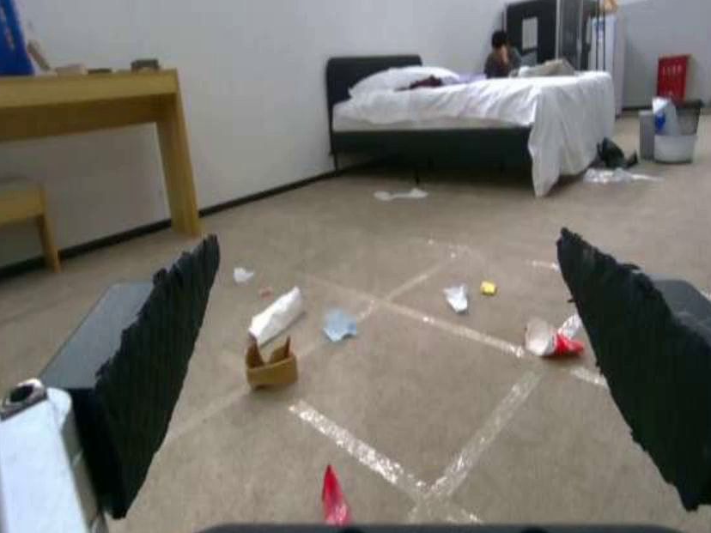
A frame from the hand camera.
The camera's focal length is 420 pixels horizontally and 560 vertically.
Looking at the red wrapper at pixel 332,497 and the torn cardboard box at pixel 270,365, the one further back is the torn cardboard box.
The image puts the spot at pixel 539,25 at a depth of 5.44m.
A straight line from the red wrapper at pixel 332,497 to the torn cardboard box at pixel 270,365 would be 0.42m long.
